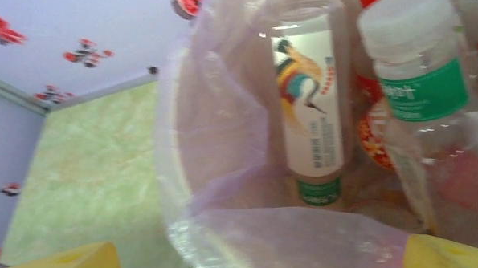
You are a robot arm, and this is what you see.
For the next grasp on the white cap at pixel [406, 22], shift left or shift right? Right.
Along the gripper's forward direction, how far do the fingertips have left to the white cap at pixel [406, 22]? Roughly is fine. Approximately 3 in.
